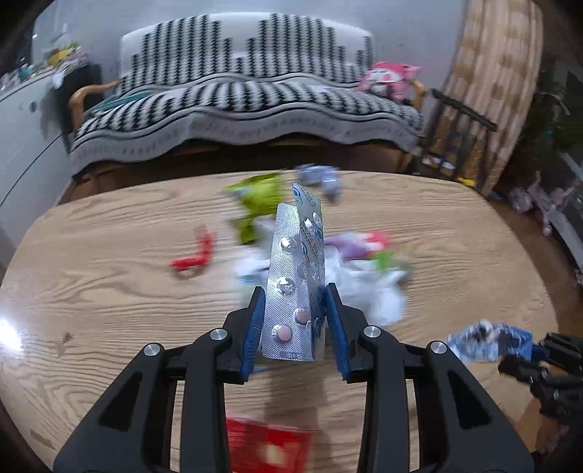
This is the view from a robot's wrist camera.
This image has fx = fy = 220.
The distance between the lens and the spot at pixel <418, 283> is 9.7 in.
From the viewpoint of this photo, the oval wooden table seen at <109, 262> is 8.6 in away.
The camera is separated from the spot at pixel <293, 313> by 4.2 in.
